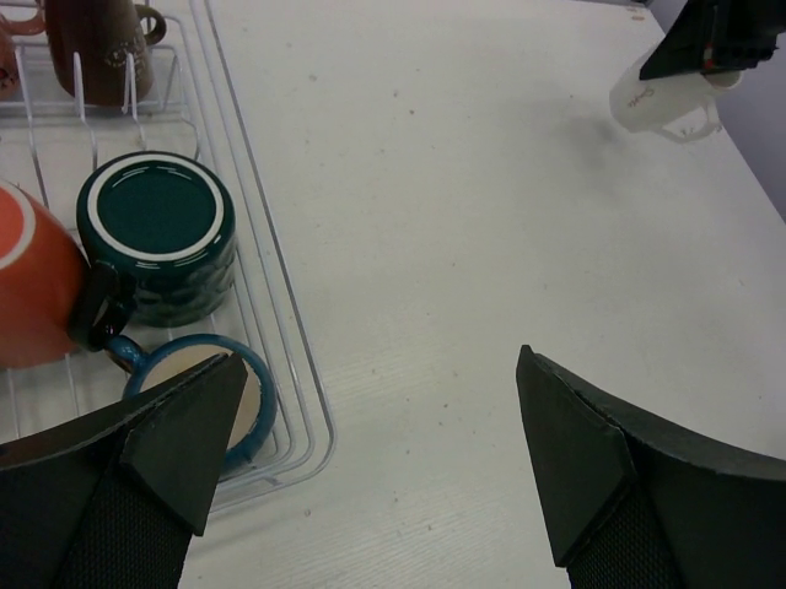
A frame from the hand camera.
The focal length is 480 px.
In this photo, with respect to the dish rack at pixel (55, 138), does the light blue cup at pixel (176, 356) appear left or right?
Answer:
Right
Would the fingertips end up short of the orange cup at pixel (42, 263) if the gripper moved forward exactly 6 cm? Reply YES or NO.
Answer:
YES
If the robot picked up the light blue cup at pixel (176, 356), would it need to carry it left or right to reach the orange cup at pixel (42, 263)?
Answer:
Left
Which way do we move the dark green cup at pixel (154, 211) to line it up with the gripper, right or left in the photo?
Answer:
Right
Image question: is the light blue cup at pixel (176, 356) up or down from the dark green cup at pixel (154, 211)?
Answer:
Down
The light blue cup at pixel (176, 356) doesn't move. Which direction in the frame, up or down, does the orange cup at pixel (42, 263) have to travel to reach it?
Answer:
Down
